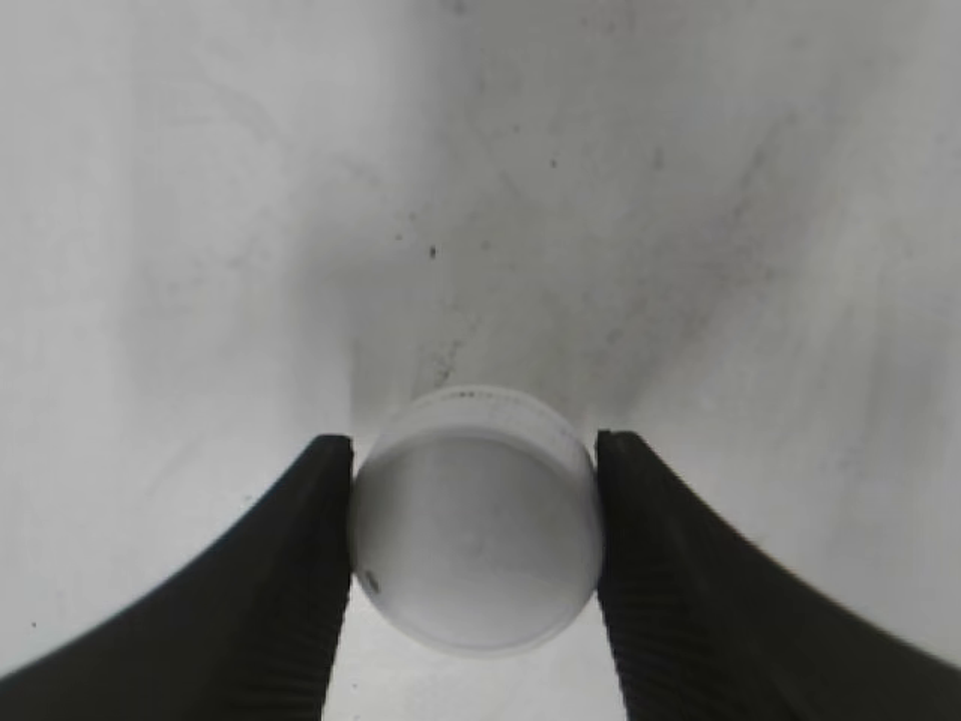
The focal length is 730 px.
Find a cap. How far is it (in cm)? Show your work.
Position in the image: (476, 518)
Endpoints: (476, 386), (476, 654)
Size in pixels = 654 - 386 = 268 px
True size: about 4.0 cm
Depth = focal length * true size / size in pixels = 730 * 4.0 / 268 = 10.9 cm
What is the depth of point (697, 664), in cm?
7.2
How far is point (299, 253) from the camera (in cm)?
12.7
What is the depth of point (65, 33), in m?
0.12
